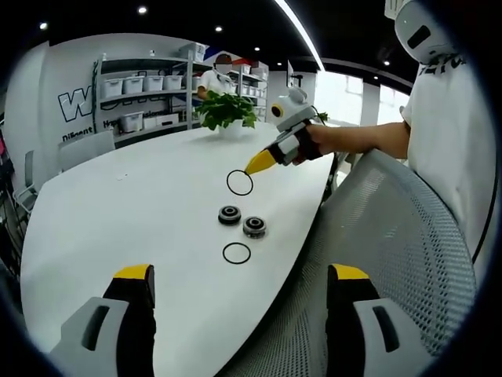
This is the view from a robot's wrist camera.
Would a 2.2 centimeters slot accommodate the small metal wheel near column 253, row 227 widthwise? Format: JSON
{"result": false}
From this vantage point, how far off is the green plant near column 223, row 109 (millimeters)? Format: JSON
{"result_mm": 844}
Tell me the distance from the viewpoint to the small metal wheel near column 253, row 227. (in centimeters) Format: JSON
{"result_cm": 28}
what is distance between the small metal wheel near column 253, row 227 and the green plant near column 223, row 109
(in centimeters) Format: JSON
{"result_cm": 78}
